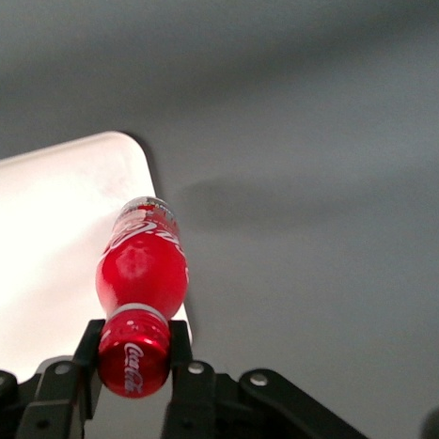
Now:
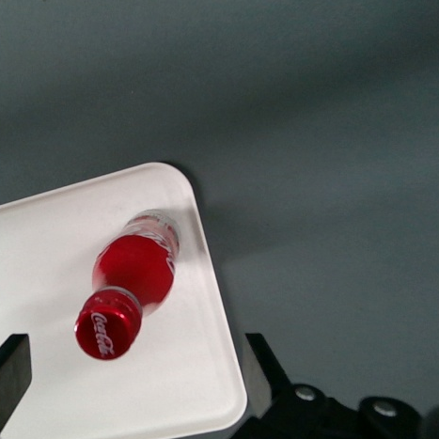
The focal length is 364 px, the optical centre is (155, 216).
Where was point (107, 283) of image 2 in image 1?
moved
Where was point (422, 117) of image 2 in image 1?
[342, 100]
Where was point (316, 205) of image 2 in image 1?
[251, 173]
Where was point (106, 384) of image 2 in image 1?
[71, 326]
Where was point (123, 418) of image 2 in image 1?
hidden
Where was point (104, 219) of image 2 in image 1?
[70, 181]
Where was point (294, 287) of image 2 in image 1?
[232, 244]
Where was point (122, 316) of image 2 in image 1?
moved
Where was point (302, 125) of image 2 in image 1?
[240, 103]
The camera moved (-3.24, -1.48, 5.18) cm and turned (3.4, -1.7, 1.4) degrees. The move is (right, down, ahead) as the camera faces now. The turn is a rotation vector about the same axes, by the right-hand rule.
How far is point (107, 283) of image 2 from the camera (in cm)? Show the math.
In image 1: it moved, so can't triangulate
Estimated depth ≈ 19.7 cm
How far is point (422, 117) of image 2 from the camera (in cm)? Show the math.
In image 1: (342, 100)
Lens distortion: small
With the camera's turn undone = (342, 100) rotated by (-3.4, 1.7, -1.4) degrees = (350, 117)
Parallax in x = 350 − 422 = -72 px
Pixels from centre = 350 − 155 = 195 px
Depth = (focal length × move right − pixels from centre × move ahead) / parallax = (364 × (-3.24) − 195 × 5.18) / (-72) = (-1179.36 − 1010.1) / (-72) = -2189.46 / (-72) = 30.4 cm
